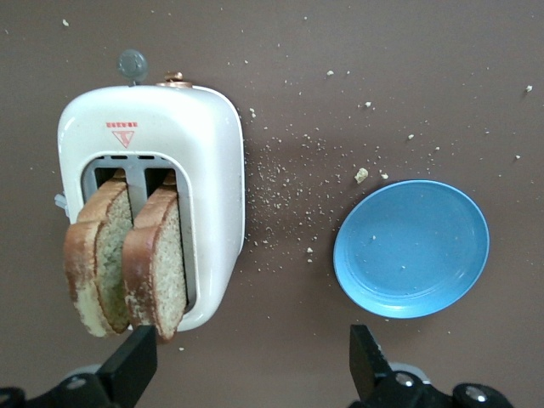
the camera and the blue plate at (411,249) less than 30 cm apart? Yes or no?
no
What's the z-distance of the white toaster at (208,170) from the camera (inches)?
roughly 10.3 in
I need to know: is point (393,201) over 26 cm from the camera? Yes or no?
yes
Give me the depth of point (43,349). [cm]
roughly 51.9 cm
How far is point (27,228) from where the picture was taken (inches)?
roughly 17.7 in
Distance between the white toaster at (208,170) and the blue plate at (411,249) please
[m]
roughly 0.309 m
